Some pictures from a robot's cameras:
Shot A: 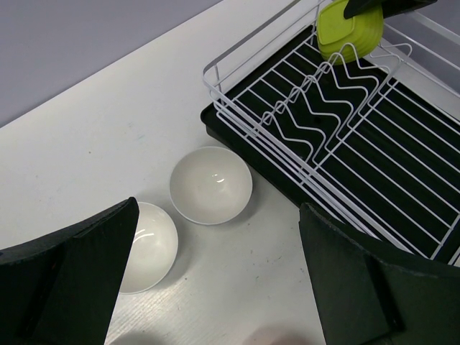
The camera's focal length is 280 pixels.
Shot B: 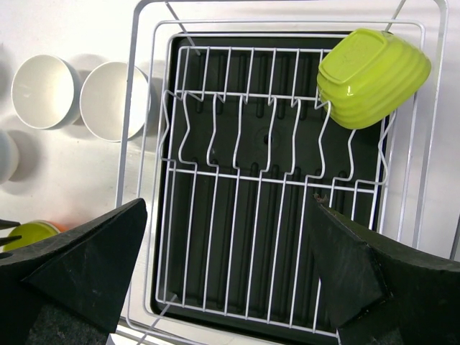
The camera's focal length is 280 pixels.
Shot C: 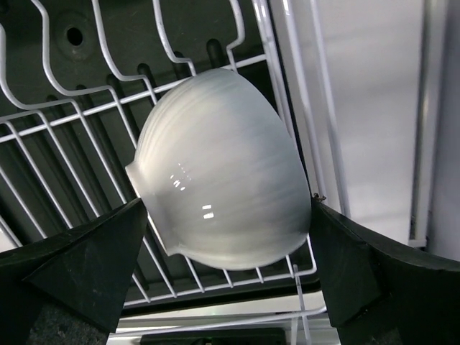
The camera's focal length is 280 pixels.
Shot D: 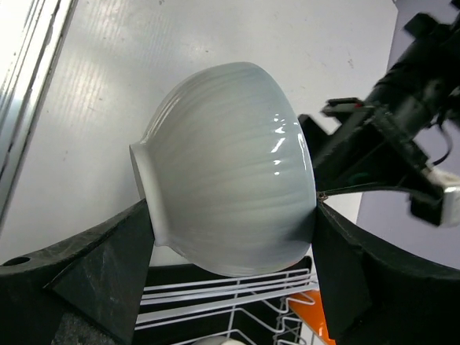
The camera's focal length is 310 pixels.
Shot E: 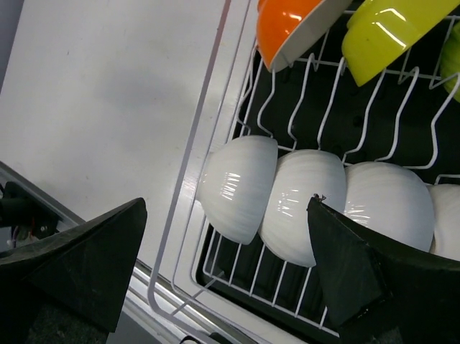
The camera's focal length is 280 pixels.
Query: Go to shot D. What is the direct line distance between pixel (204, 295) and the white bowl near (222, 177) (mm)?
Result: 312 millimeters
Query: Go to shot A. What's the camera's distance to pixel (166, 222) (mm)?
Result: 388 millimeters
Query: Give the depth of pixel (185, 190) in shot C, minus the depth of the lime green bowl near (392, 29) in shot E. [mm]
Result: -89 millimeters
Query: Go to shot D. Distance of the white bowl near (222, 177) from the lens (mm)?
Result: 122 millimeters
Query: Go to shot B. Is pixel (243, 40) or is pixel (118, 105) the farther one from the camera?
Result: Pixel (118, 105)
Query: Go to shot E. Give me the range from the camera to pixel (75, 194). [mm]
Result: 583 millimeters
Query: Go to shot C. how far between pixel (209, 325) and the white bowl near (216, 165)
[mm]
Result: 304 millimeters
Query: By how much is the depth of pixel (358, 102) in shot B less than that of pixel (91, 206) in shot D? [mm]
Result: 80 millimeters
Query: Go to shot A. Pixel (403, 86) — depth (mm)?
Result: 477 millimeters
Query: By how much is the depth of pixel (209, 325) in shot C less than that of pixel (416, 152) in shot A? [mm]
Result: 76 millimeters
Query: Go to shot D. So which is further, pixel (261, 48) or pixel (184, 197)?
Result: Pixel (261, 48)
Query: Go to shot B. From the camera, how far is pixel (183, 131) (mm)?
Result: 400 millimeters
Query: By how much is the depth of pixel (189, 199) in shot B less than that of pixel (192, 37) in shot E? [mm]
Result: 82 millimeters
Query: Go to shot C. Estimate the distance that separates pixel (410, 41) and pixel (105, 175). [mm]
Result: 280 millimeters
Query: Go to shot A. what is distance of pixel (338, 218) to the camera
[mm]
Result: 388 millimeters
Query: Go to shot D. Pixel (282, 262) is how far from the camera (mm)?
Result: 138 millimeters
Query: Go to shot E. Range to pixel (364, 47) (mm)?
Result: 237 millimeters
